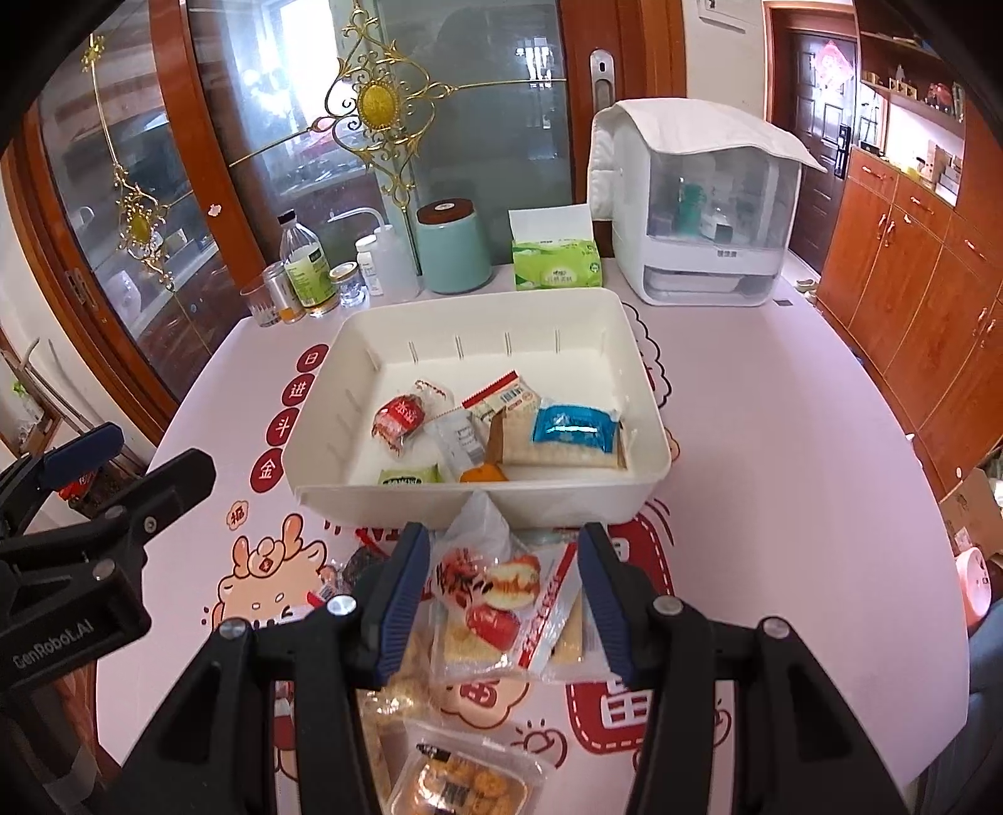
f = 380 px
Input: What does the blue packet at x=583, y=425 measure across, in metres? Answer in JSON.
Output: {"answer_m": 0.035}
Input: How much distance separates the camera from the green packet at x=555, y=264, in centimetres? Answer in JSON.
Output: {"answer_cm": 50.8}
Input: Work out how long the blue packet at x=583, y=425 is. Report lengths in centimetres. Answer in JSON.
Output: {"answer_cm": 7.2}
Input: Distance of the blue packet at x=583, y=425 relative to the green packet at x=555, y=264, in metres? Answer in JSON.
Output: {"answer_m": 0.292}
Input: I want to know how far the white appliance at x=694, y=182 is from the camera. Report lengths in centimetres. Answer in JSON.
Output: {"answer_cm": 36.3}
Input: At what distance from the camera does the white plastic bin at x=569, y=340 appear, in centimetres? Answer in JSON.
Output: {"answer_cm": 44.3}
